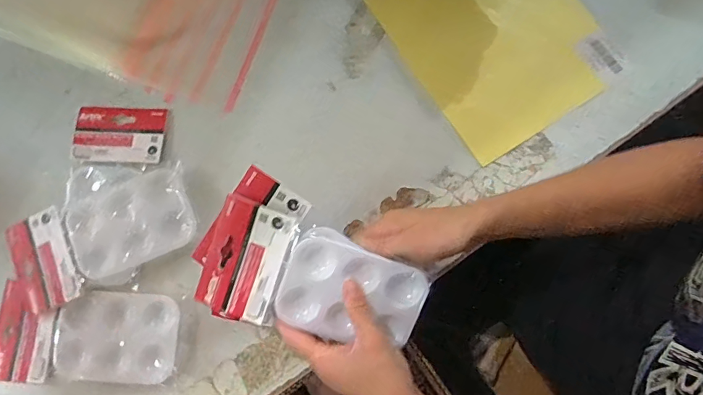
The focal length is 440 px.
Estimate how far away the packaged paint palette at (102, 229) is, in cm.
45.5
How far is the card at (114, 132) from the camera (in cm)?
48.8
